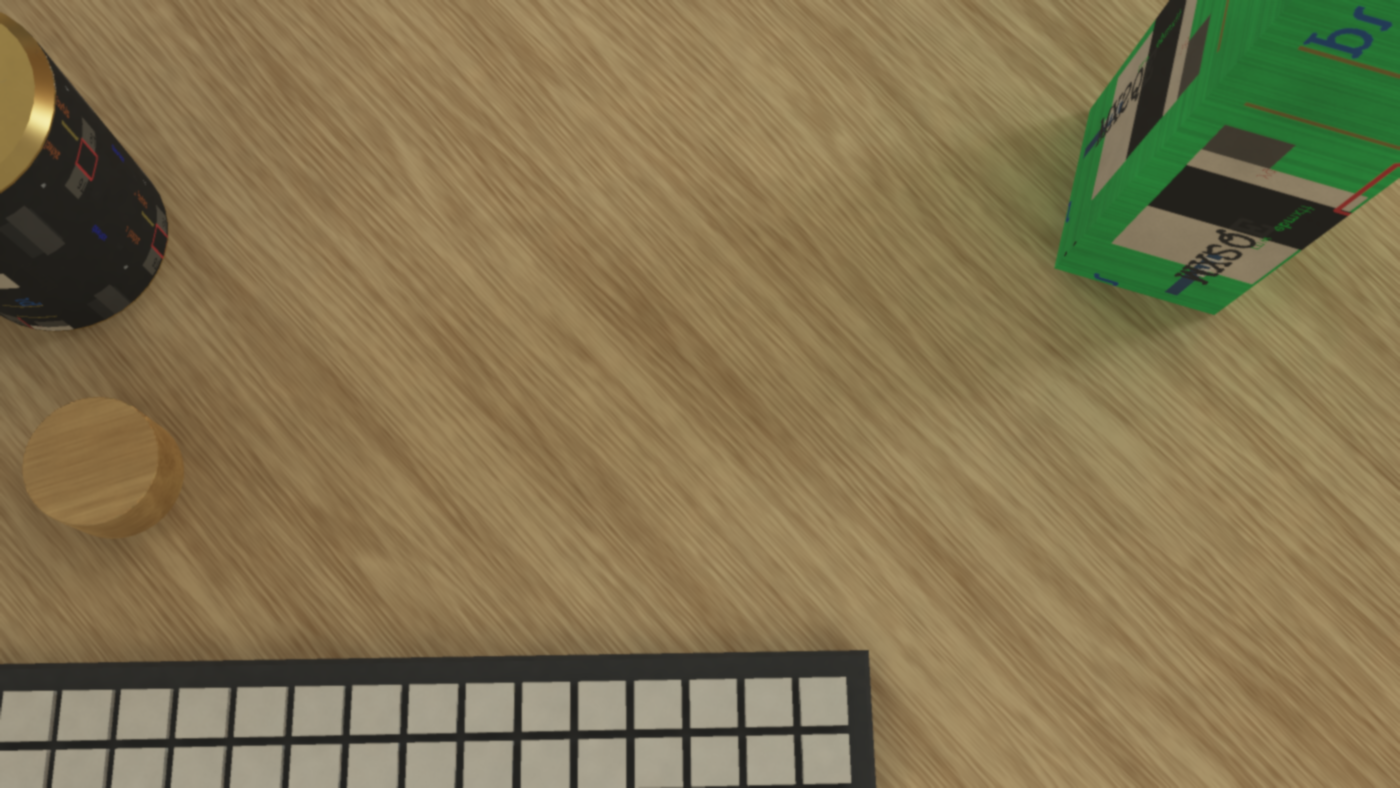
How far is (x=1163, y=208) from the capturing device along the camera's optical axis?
0.440 metres

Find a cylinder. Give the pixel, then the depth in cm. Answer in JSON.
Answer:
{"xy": [103, 468], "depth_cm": 43.6}

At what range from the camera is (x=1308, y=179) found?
399 millimetres

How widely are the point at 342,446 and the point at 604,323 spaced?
10.7cm

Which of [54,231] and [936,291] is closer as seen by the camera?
[54,231]

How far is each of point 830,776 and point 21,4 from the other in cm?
43.3

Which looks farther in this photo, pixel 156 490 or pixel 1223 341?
pixel 1223 341

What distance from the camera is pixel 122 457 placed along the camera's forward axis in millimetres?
437

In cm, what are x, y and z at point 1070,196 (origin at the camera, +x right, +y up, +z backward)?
(14.9, 8.0, -51.4)

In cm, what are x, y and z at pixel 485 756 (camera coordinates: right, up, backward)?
(-7.2, -12.1, -42.7)

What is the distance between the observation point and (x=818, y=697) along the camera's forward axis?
0.439 metres

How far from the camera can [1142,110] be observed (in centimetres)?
44.2

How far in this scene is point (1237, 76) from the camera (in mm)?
361

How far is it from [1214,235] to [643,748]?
26.6 centimetres

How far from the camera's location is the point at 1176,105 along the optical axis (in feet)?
1.321

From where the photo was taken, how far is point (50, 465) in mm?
435

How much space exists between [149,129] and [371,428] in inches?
5.98
